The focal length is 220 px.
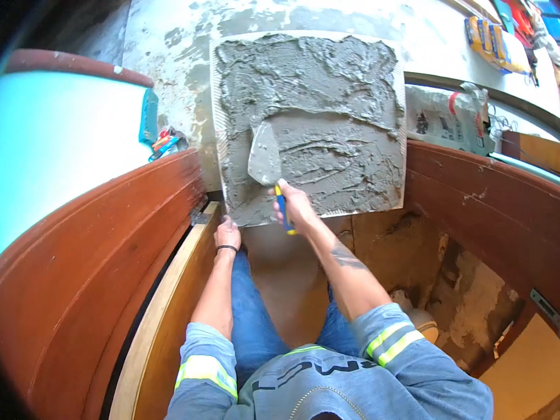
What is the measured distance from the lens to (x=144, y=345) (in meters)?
0.276

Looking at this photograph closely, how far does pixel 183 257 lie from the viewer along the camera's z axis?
0.563m

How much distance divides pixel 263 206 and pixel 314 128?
276 mm

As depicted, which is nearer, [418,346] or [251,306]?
[418,346]

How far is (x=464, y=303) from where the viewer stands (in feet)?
3.101

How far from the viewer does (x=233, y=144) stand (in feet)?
1.893

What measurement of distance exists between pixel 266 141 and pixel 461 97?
593mm

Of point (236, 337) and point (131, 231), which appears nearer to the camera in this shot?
point (131, 231)

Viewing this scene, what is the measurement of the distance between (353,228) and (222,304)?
87.0cm

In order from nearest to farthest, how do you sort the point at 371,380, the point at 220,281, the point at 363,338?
the point at 371,380 → the point at 363,338 → the point at 220,281

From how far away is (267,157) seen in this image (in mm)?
565

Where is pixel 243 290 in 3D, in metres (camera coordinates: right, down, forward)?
(-0.110, 0.235, 0.597)

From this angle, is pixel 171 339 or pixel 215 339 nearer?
pixel 215 339

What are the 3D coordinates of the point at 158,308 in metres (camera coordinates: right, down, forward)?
(-0.264, 0.203, 0.370)

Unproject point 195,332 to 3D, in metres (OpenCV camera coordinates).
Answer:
(-0.159, 0.219, 0.324)

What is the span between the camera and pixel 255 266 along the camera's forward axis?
1.370 metres

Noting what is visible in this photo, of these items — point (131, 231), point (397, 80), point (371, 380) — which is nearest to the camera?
point (371, 380)

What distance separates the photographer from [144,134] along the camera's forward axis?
67.6 centimetres

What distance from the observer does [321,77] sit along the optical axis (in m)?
0.521

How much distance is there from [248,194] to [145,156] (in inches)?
17.56

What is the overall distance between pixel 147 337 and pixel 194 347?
0.349ft

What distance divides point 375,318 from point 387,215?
0.850 m

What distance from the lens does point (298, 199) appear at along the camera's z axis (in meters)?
0.462
